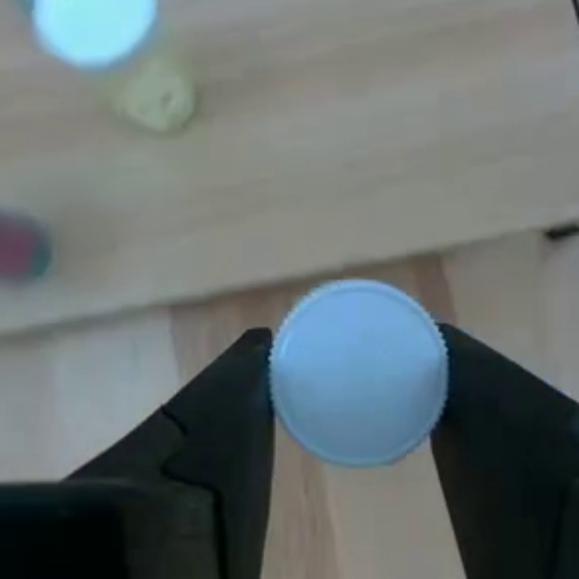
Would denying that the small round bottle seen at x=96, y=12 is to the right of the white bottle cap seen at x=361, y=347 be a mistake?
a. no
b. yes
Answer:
a
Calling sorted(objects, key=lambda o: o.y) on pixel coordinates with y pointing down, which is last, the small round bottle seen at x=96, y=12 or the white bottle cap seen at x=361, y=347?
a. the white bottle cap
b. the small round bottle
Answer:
a
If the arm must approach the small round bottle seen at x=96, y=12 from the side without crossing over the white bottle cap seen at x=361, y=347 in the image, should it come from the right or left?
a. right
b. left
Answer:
b
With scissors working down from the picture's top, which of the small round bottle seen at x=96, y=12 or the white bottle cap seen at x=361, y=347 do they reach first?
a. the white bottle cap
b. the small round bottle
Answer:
b
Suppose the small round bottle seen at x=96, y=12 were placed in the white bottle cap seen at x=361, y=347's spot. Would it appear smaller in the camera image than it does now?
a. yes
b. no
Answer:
b
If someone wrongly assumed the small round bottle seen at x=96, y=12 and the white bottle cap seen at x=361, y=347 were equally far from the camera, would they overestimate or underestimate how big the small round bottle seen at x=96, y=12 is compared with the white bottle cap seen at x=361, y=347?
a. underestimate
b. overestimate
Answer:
a
